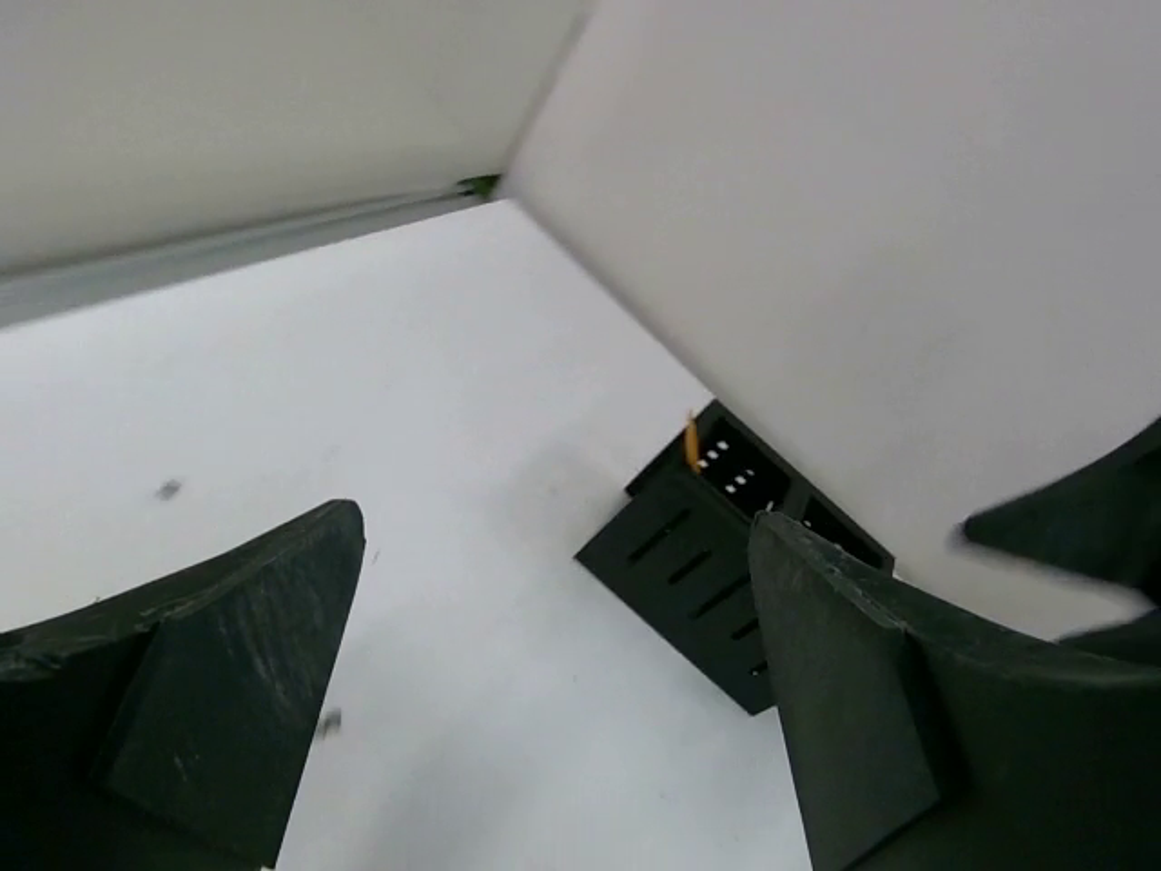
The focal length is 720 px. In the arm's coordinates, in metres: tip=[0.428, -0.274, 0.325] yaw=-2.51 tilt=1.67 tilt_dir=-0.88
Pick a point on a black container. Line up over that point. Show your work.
Black container: at (672, 552)
Going straight down, the gripper lands: below the picture
Offset right in the picture ≈ 0.201 m
Offset up in the picture ≈ 0.216 m
Picture right, in the arm's axes = (cos(yaw), sin(yaw)) = (cos(-2.51), sin(-2.51)) = (-0.807, -0.590)
Picture up, in the arm's axes = (-sin(yaw), cos(yaw)) = (0.590, -0.807)
Move = offset right * picture right + offset up * picture up = 0.201 * (-0.807, -0.590) + 0.216 * (0.590, -0.807) = (-0.035, -0.293) m
Target = tip + move = (0.428, -0.274) + (-0.035, -0.293) = (0.393, -0.567) m
Length of the move = sqrt((-0.035)^2 + (-0.293)^2) = 0.295 m
Lined up already (within 0.02 m)? 0.295 >= 0.02, so no
